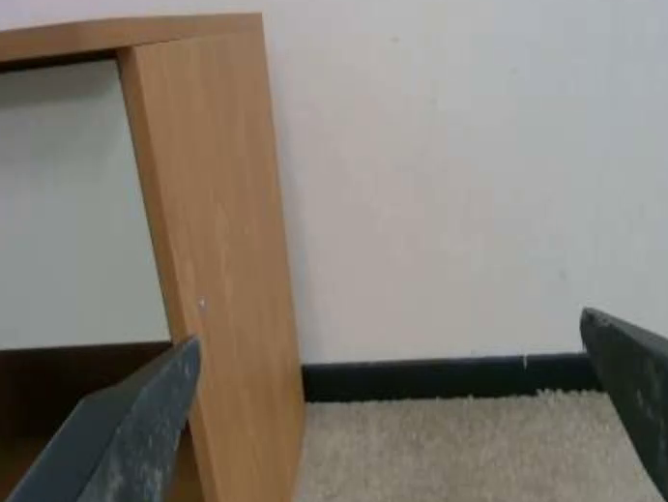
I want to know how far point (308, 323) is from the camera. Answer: 75.2 cm.
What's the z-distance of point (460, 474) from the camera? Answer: 65.5 cm.
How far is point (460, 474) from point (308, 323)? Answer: 28.6 cm.
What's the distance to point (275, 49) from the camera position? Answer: 64.1 cm.
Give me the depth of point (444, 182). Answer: 67.6 cm.
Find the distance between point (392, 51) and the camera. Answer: 63.3 cm.
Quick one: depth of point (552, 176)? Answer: 66.1 cm.
